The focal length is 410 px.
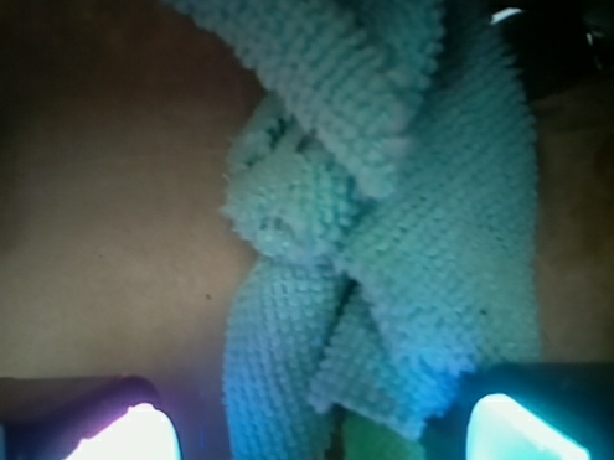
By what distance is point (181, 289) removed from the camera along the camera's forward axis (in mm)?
80

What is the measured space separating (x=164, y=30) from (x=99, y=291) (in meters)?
0.049

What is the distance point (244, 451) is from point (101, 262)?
4.4 cm

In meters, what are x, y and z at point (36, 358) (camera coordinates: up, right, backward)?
(-0.024, -0.052, -0.075)

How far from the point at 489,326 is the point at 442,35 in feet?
0.140

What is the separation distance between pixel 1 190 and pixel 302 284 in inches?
2.31

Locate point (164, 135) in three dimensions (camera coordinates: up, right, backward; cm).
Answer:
(1.7, -2.6, -7.5)

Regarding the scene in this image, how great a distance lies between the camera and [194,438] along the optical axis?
0.077 metres

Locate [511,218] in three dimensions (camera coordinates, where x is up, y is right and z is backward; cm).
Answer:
(0.2, 3.2, -6.4)

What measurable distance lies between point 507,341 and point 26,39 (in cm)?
9.3

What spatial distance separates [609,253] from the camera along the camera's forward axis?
76mm

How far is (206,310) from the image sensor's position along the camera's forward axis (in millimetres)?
81

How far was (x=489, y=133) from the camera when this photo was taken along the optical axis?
0.062 metres

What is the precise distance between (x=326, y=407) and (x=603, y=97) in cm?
7.1

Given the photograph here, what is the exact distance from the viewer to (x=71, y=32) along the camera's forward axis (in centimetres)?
6.7

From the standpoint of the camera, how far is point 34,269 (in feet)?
0.248

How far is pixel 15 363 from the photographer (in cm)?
7.3

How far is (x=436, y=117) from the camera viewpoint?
60mm
